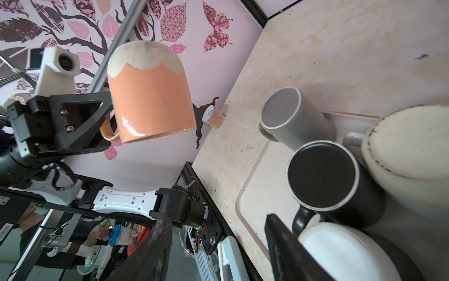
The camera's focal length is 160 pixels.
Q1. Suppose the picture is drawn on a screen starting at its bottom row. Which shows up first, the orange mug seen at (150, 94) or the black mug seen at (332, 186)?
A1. The black mug.

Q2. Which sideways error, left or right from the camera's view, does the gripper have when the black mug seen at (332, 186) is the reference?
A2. Left.

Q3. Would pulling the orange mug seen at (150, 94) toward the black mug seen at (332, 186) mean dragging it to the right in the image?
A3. Yes.

